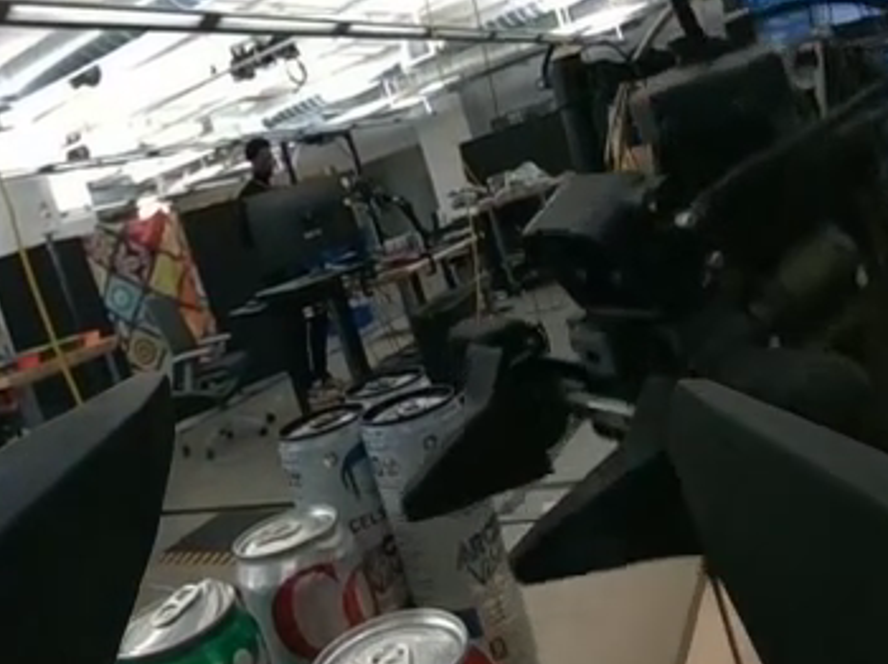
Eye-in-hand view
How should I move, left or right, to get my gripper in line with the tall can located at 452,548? right
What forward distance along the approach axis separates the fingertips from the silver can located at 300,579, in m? 0.211 m
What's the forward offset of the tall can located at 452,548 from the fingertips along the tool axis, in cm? 25.6 cm
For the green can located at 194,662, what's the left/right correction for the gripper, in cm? left by 7.2 cm
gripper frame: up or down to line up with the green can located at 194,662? down
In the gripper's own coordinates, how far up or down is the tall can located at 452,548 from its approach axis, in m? down by 0.228 m
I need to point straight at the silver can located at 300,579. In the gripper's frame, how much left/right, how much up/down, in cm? left by 3.4 cm, then down by 21.0 cm
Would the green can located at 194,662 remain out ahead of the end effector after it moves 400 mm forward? nope
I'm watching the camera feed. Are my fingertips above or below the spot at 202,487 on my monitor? above
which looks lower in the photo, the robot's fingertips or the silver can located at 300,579 the silver can located at 300,579
